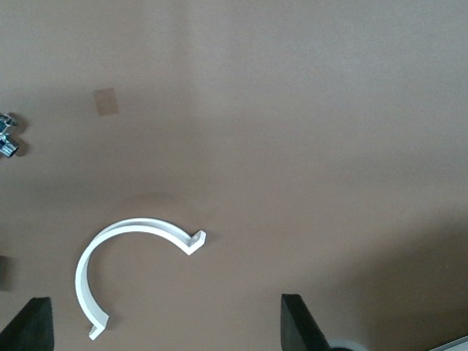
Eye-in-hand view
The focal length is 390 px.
- how far in front of the tool tip is the white curved strip at column 164, row 229, along the approach
Answer in centimeters. Roughly is fine.
- 29 cm
- Is the white curved strip at column 164, row 229 sitting left or right of the fingertips?
- Left
